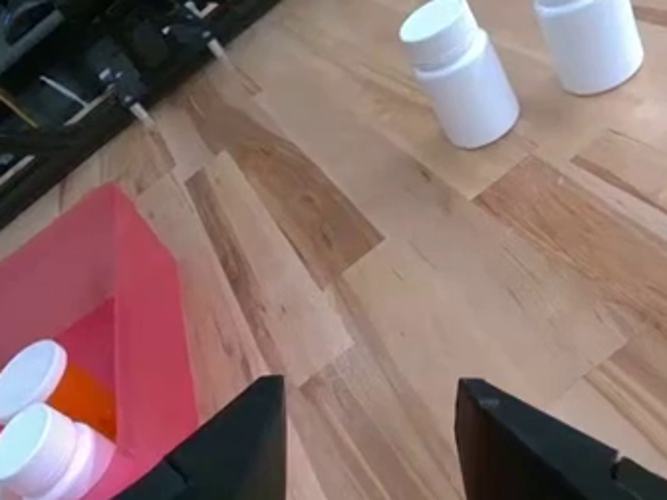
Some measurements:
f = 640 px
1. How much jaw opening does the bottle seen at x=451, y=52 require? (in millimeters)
I'd estimate 39 mm.
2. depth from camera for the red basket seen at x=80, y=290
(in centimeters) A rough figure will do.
Its depth is about 46 cm.
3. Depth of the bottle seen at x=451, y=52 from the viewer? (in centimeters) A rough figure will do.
Roughly 32 cm from the viewpoint.
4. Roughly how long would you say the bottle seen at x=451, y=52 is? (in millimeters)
Roughly 79 mm.
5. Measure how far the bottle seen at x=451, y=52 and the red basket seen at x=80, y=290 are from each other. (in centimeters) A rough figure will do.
I get 30 cm.
